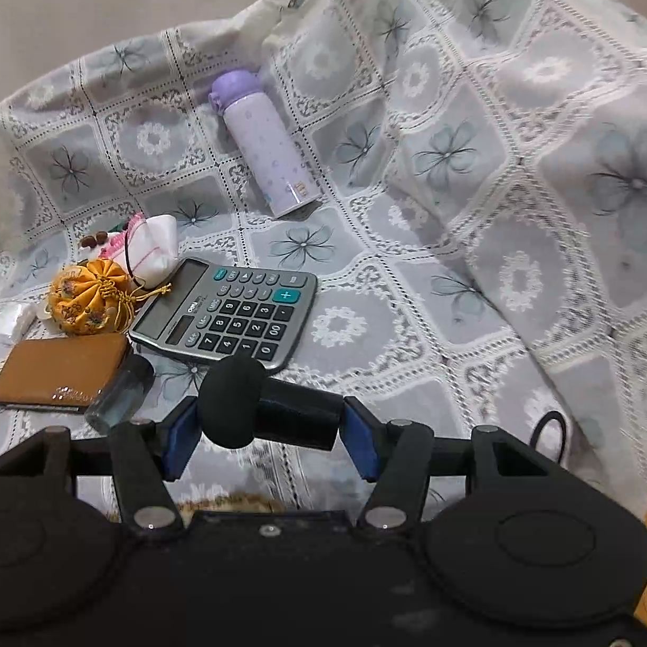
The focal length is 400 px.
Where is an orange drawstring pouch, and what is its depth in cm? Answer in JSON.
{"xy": [88, 299], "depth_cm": 34.8}
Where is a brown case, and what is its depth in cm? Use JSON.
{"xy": [62, 365], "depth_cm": 32.2}
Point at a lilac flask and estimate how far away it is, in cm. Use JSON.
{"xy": [268, 157], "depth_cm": 42.9}
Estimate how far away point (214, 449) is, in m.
0.245
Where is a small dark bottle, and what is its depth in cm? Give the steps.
Pixel: (120, 394)
Edge pixels: (107, 385), (139, 409)
Size in the image = sqrt((139 - 107)^2 + (409 - 385)^2) = 40 px
Actual size ≈ 3.0 cm
Distance = focal length * actual size / size in the image = 400 * 3.0 / 40 = 30.0 cm
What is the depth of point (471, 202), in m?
0.284
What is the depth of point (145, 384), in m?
0.301
